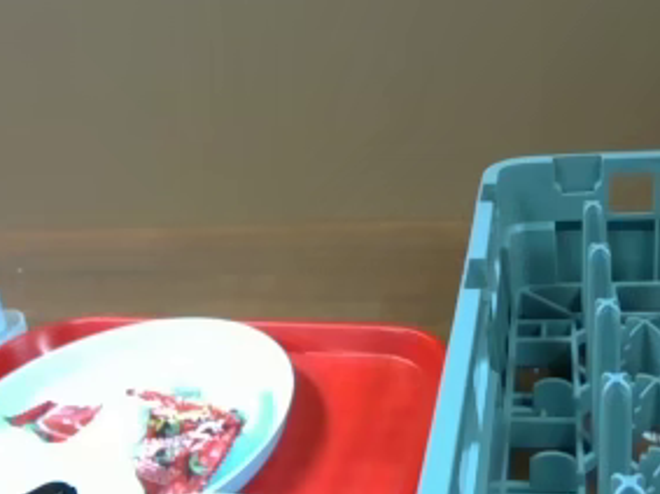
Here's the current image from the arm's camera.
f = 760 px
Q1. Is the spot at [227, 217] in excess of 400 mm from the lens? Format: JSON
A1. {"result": true}

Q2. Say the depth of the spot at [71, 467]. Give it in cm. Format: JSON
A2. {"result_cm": 37.8}

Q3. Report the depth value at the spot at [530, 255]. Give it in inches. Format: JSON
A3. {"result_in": 17.9}

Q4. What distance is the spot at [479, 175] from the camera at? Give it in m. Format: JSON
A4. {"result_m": 0.612}

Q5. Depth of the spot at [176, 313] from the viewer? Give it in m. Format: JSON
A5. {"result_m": 0.558}

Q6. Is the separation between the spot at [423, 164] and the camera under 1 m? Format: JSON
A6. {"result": true}

